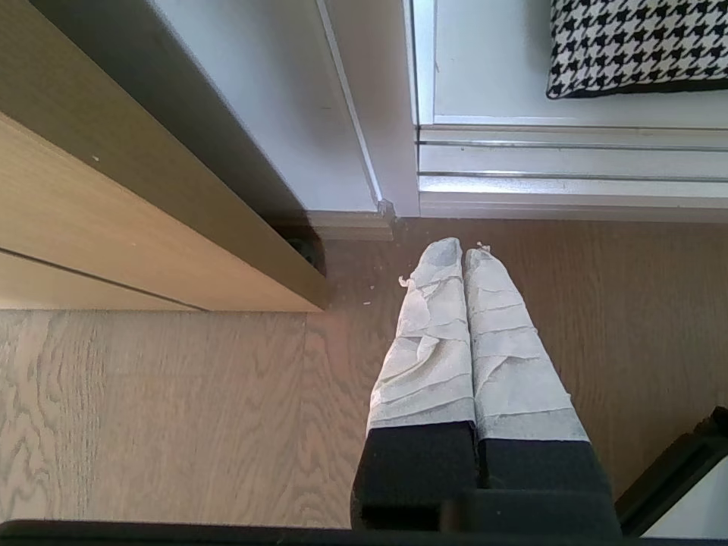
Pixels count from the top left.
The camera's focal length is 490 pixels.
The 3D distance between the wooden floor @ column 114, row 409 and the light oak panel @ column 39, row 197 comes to fifty-one centimetres.
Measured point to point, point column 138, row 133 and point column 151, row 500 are fifty-seven centimetres apart.
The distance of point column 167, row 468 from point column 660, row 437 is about sixty-four centimetres.
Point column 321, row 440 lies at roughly sixty-five centimetres from the camera.
